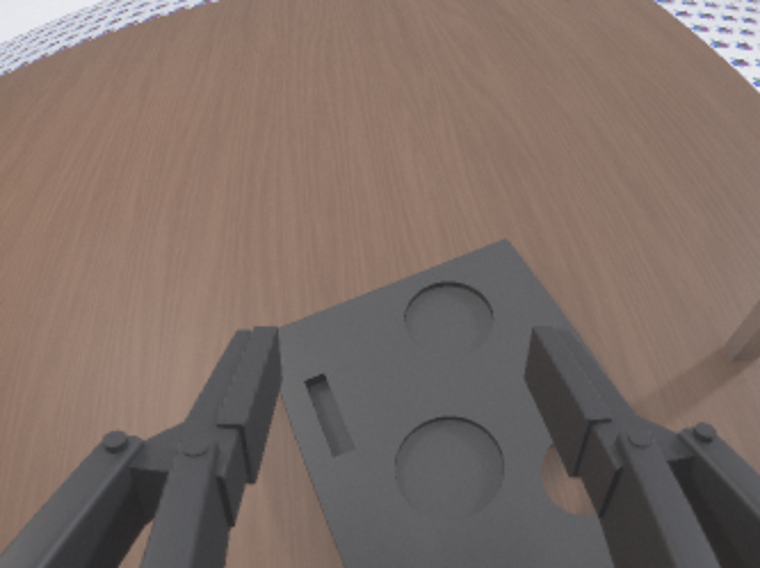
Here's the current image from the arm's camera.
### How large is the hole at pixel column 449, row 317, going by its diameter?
approximately 5 centimetres

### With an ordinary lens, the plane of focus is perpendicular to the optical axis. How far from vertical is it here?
approximately 52 deg

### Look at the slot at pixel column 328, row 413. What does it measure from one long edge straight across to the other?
approximately 1 centimetre

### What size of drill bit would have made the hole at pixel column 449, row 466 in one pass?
approximately 5 centimetres

